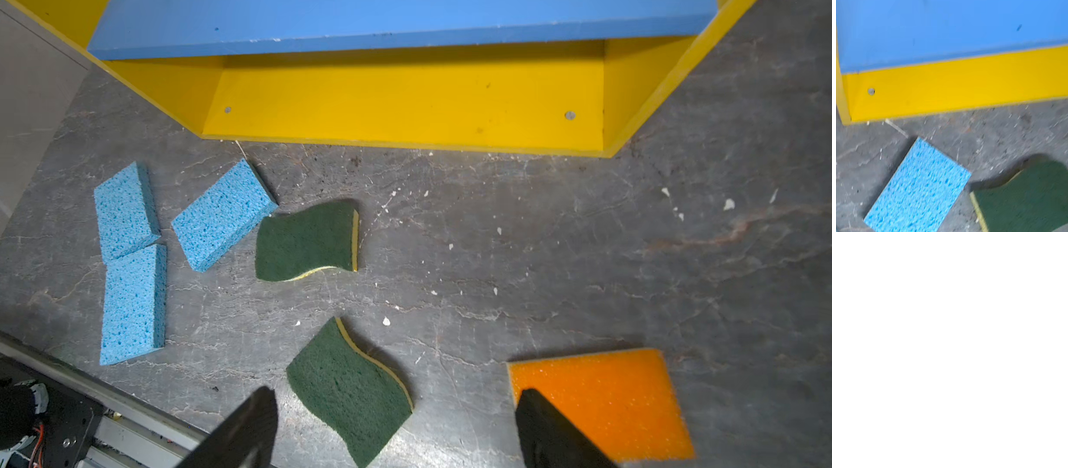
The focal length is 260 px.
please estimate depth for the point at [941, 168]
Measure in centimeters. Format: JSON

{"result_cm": 33.2}

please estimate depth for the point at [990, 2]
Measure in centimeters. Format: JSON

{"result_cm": 26.0}

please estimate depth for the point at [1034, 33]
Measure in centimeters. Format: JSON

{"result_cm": 26.0}

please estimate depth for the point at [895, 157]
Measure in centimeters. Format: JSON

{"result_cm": 33.5}

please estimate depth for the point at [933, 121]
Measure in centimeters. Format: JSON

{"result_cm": 36.6}

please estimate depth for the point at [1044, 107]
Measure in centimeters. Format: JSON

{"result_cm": 41.5}

